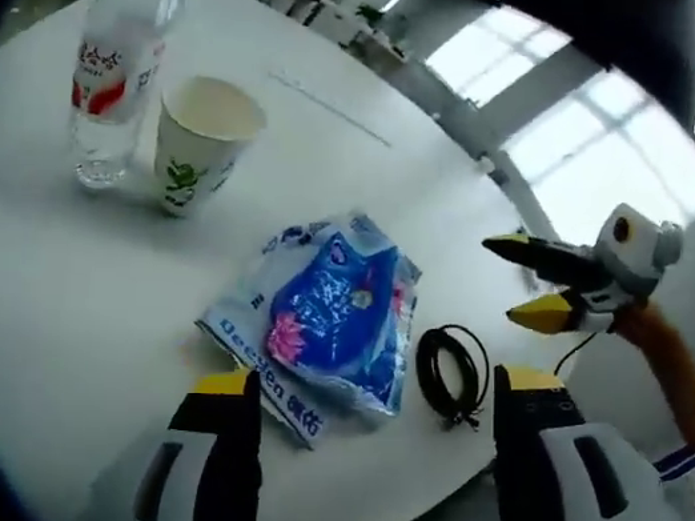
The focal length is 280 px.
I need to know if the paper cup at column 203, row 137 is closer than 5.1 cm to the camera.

Nope

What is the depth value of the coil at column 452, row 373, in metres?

Its depth is about 0.292 m.

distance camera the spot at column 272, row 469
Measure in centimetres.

Approximately 13.2 cm.

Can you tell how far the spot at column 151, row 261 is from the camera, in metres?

About 0.149 m from the camera.

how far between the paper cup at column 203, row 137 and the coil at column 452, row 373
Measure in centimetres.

It comes to 32.3 cm.

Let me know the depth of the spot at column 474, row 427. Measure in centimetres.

It's 25.0 cm away.

